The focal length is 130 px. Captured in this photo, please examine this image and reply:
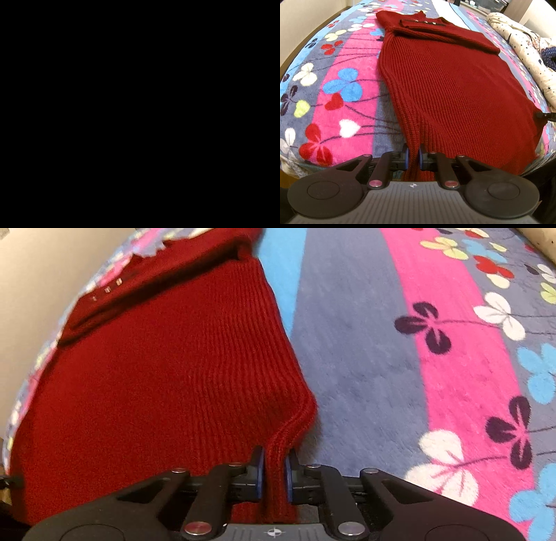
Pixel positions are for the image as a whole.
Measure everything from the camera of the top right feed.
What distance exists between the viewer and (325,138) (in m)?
0.154

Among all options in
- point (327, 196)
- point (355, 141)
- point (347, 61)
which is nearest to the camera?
point (327, 196)

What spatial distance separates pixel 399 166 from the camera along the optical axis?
9.6 cm

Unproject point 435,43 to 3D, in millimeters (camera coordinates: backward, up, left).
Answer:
(-314, 197, -57)

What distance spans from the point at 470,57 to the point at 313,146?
43.3 centimetres

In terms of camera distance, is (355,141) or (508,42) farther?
(508,42)

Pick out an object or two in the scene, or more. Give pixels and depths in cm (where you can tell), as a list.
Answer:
- dark red ribbed knit sweater [452, 82]: 25.0 cm
- rolled cream star-print quilt [524, 51]
- striped fleece blanket [337, 82]: 19.4 cm

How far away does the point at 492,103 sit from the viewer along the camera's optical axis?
252mm

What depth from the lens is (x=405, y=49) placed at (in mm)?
264

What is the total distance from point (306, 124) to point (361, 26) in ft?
1.097

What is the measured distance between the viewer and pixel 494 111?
243 mm

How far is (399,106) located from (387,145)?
5.8cm

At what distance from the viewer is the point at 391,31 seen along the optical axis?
273 millimetres

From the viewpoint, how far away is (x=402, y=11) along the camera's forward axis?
46.8cm

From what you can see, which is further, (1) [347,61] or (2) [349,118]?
(1) [347,61]

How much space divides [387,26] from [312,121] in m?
0.296

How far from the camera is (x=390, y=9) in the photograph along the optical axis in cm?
45.1

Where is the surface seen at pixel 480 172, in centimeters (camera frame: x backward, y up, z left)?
(-6.5, -3.5, -4.0)
